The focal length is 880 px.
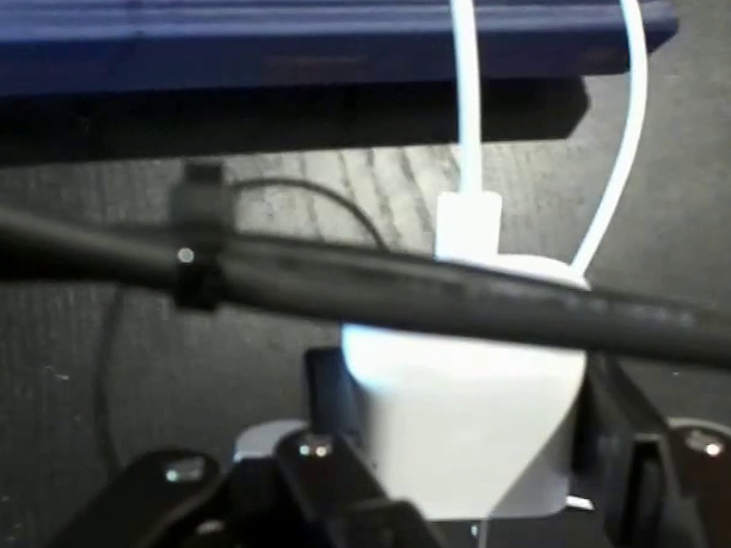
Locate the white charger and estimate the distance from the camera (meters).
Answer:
(472, 441), 0.157 meters

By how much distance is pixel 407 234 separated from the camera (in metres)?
0.306

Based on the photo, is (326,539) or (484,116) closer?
(326,539)

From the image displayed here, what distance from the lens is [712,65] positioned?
36.0 centimetres

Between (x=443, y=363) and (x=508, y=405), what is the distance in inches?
0.55

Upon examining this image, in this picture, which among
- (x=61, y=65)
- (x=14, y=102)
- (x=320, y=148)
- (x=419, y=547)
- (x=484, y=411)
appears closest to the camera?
(x=419, y=547)

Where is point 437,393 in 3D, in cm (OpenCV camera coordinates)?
(1.2, 2.1, 15.3)

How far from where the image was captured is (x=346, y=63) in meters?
0.285

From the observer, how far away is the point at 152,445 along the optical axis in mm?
267

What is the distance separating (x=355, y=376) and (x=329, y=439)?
2.7 cm

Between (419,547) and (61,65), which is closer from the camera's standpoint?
(419,547)

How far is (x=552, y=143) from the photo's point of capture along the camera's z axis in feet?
1.085

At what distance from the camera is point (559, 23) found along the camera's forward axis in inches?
11.25

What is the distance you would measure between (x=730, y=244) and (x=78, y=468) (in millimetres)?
249

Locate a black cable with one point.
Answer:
(369, 283)

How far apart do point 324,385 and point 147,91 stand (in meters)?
0.176

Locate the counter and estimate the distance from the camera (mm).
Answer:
(13,463), 254 mm

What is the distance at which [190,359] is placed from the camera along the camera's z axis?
0.905 ft

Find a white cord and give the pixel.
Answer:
(465, 45)

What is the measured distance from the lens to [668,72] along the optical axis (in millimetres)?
353

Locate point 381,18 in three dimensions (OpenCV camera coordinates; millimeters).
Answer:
(4, -77, 269)
